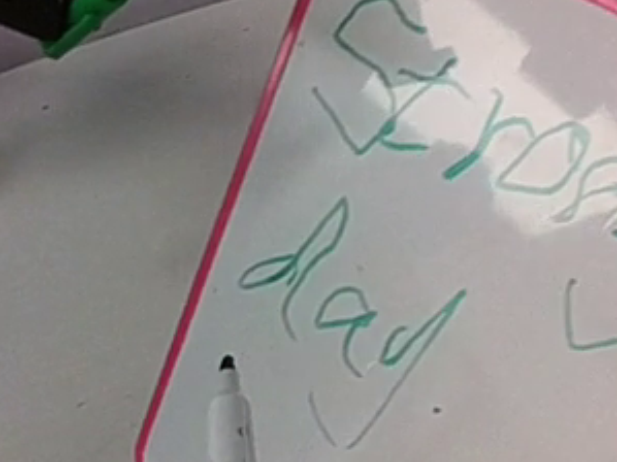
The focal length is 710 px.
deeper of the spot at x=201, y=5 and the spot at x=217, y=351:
spot at x=201, y=5
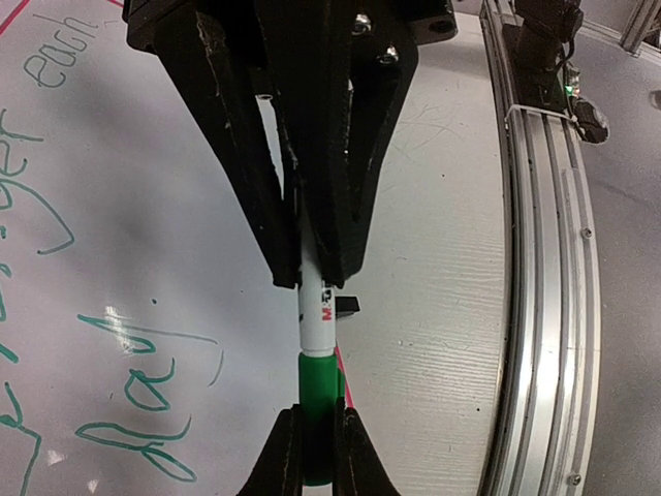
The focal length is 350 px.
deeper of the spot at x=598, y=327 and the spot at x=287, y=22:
spot at x=598, y=327
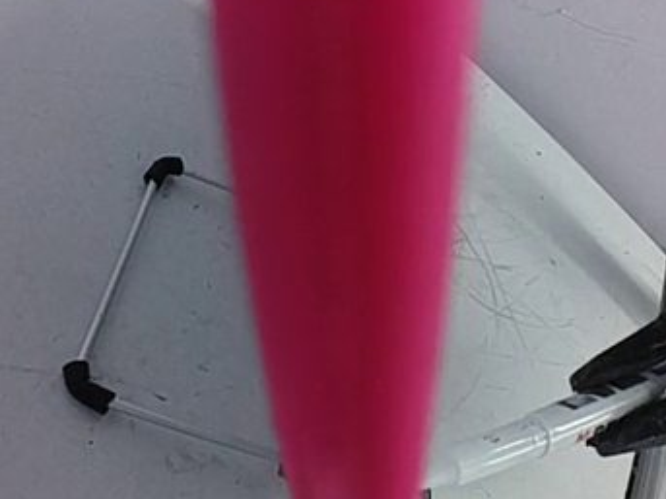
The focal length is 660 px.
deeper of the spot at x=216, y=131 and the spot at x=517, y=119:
spot at x=517, y=119
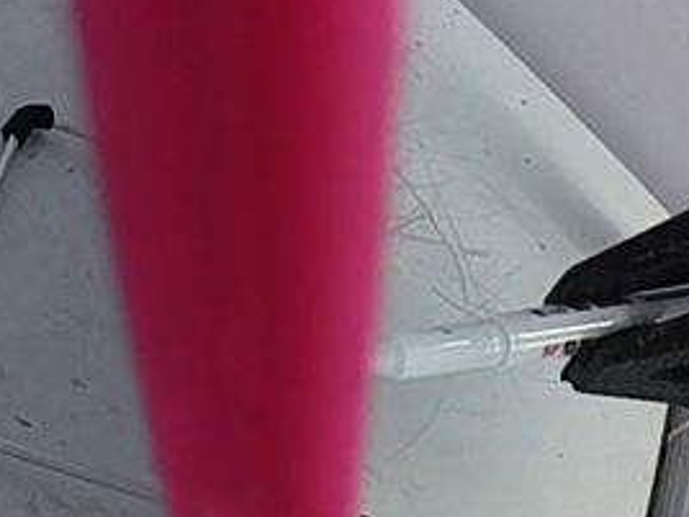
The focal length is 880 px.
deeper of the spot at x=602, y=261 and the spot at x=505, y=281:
spot at x=505, y=281
